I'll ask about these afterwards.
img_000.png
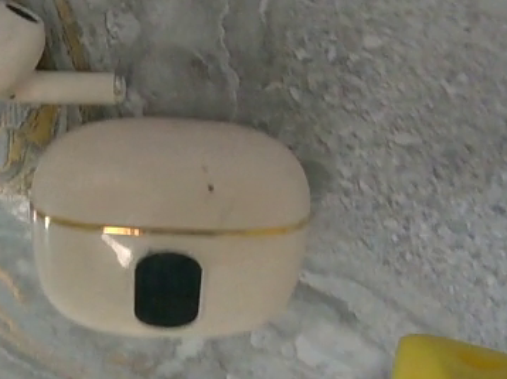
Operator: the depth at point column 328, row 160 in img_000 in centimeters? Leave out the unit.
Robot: 12
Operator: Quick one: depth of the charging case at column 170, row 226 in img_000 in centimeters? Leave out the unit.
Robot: 10
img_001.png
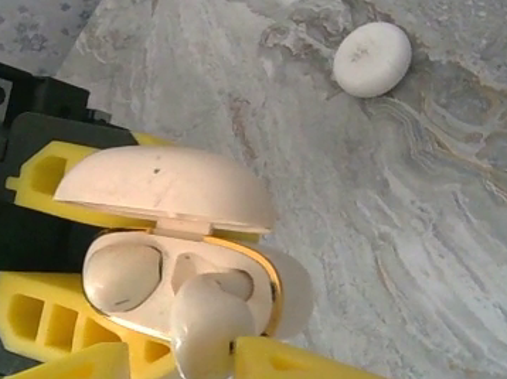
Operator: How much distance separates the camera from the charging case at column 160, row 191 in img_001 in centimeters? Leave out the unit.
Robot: 12
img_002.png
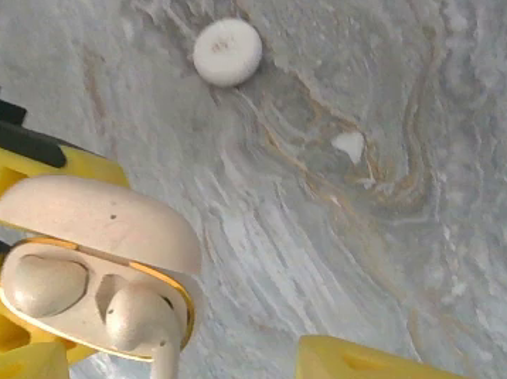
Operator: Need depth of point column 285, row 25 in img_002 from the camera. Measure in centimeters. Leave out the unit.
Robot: 40
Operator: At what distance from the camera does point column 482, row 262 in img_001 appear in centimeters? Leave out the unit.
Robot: 30
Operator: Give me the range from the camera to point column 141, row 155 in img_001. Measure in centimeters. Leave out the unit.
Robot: 13
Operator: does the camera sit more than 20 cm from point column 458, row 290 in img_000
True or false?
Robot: false
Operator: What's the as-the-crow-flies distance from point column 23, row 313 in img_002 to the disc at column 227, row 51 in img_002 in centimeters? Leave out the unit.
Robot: 28
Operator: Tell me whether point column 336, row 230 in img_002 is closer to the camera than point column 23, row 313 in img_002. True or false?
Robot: false
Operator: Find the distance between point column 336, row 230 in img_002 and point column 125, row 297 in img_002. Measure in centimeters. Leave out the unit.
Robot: 24
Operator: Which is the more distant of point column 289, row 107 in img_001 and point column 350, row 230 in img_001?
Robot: point column 289, row 107 in img_001
